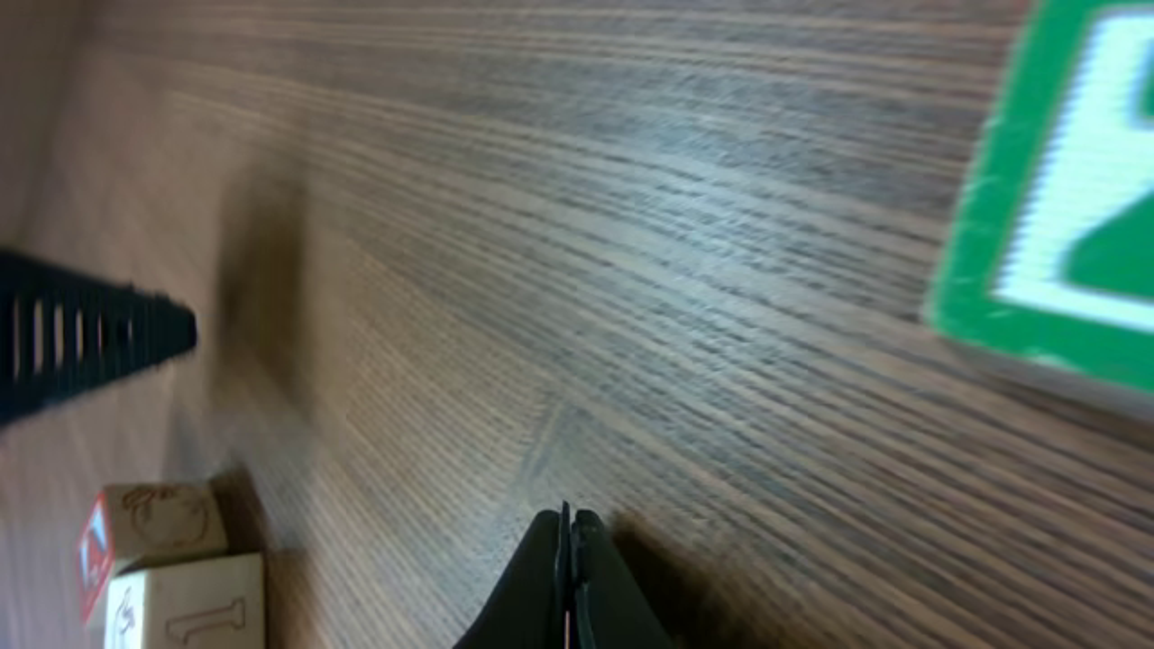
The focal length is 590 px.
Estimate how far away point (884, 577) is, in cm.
7.1
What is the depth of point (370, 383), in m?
0.144
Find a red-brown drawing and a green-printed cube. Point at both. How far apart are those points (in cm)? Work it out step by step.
Red-brown drawing: pixel (166, 505), depth ≈ 17.8 cm
Green-printed cube: pixel (1043, 285), depth ≈ 4.3 cm
Difference in the image plane ≈ 16.9 cm
Depth difference = 17.8 - 4.3 = 13.5 cm
Total distance = √(difference in the image plane² + depth difference²) = √(16.9² + 13.5²) = 21.6 cm
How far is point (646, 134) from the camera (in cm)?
10.2
